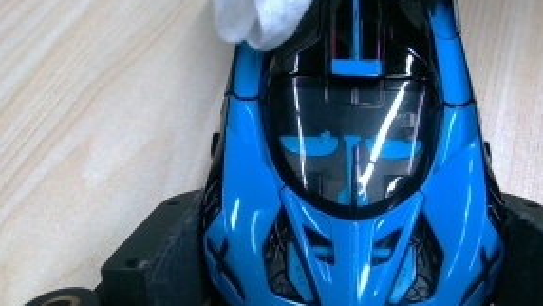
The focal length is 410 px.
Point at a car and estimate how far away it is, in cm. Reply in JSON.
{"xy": [352, 244], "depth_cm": 7.7}
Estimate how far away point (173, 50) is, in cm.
14.1
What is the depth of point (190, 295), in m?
0.078
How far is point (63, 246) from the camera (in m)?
0.110
